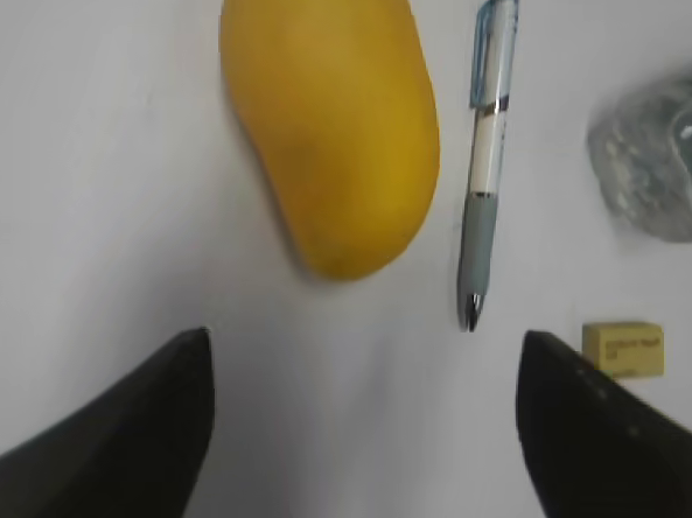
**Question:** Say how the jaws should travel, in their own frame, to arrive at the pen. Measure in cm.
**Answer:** The hand-frame displacement from the fingertips to the pen is 5.0 cm right, 1.3 cm up and 12.0 cm forward.

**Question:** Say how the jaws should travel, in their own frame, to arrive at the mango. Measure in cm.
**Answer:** The hand-frame displacement from the fingertips to the mango is 0.8 cm left, 4.1 cm up and 6.6 cm forward.

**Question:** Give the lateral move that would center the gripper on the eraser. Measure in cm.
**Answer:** The horizontal offset in the image from the tool tip to the eraser is 11.1 cm right.

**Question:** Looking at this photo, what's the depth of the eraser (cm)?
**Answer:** The range from the camera to the eraser is 24.3 cm.

